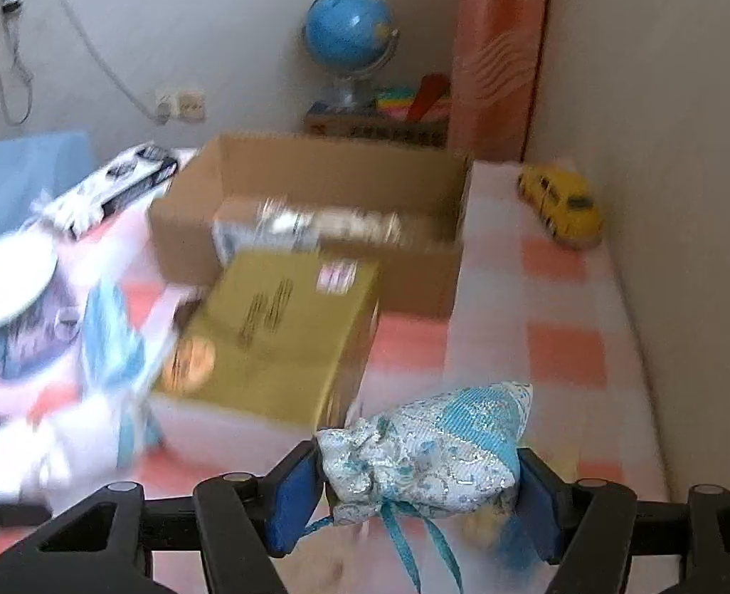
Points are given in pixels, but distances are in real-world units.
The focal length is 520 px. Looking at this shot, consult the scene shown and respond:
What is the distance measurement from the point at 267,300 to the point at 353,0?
966 millimetres

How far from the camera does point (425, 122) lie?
1.088 meters

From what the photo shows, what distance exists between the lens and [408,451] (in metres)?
0.120

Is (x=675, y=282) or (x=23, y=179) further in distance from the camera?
(x=23, y=179)

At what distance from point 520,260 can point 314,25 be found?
0.881 metres

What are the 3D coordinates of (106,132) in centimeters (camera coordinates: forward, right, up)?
(148.7, -82.5, 52.4)

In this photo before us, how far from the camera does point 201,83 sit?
4.451 feet

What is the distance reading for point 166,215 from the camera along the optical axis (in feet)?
1.164

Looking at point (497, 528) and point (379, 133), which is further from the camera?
point (379, 133)

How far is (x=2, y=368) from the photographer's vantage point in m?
0.328

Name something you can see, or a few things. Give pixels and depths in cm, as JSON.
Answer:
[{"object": "yellow toy car", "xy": [561, 205], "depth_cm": 43.9}, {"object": "globe", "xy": [351, 27], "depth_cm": 103.3}]

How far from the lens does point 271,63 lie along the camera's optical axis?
130.2 cm

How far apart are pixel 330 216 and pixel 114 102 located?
4.482ft

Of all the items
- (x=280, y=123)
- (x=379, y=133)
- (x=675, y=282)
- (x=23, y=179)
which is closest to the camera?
(x=675, y=282)

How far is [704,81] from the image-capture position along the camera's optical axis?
266 mm

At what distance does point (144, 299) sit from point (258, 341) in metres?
0.175

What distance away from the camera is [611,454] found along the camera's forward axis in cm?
27.9

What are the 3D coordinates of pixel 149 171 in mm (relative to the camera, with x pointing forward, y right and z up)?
(526, -232, 136)
